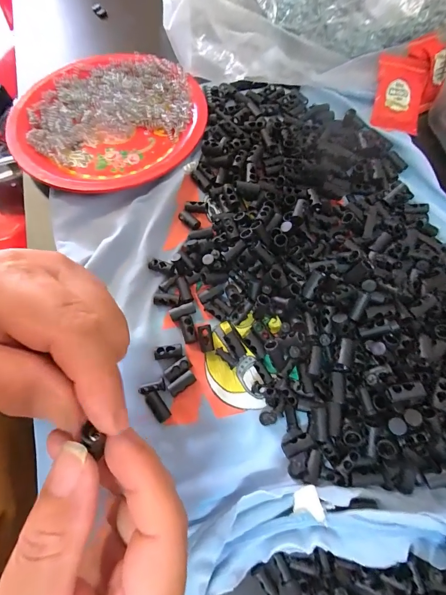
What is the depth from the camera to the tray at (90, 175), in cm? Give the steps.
Opposite edges: (6, 123), (206, 123)
Actual size across the line of sight ≈ 17.6 cm
Size in pixels = 206 - 6 = 200 px
Focal length ≈ 310 px
Depth = focal length · actual size / size in pixels = 310 · 17.6 / 200 = 27.3 cm
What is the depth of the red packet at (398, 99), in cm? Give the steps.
Opposite edges: (405, 56), (391, 131)
Actual size across the line of sight ≈ 6.8 cm
Size in pixels = √((405 - 391)² + (131 - 56)²) = 76 px
Depth = focal length · actual size / size in pixels = 310 · 6.8 / 76 = 27.7 cm
